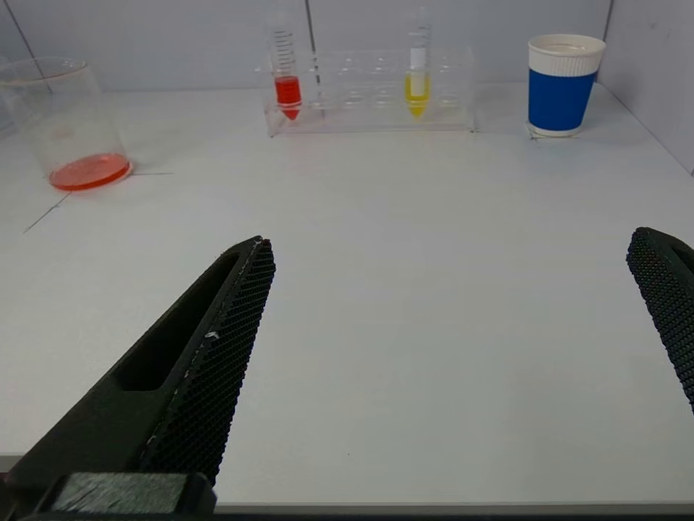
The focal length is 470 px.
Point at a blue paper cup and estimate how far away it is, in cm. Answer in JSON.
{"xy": [564, 53], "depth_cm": 45.4}
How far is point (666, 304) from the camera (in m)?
0.106
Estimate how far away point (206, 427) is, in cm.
8.4
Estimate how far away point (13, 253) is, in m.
0.370
